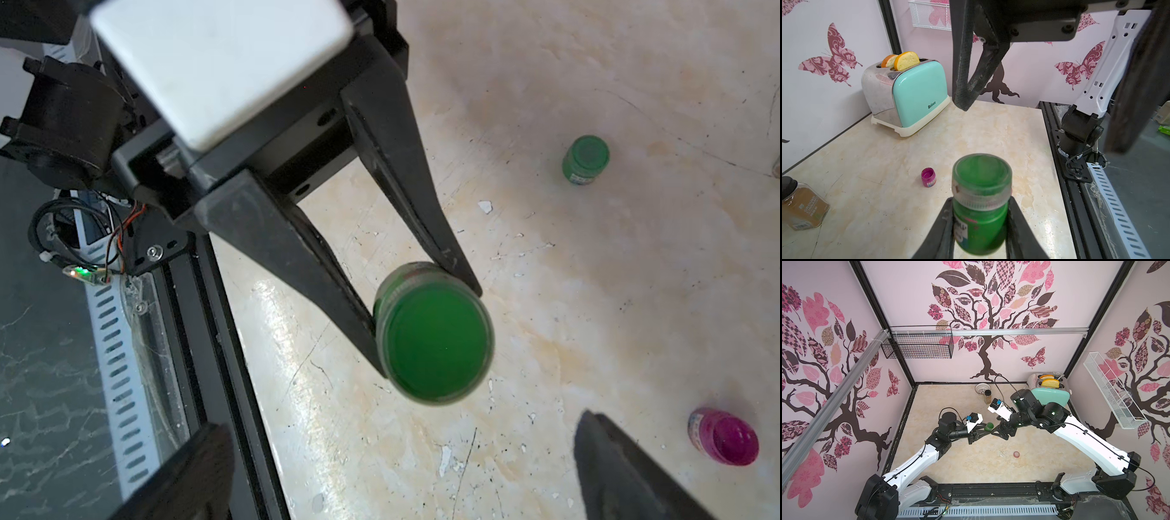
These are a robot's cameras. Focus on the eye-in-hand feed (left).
Determine whether the open pink jar at pixel column 724, row 437 or the lid at pixel column 433, row 343 is closer to the gripper's fingertip. Answer: the lid
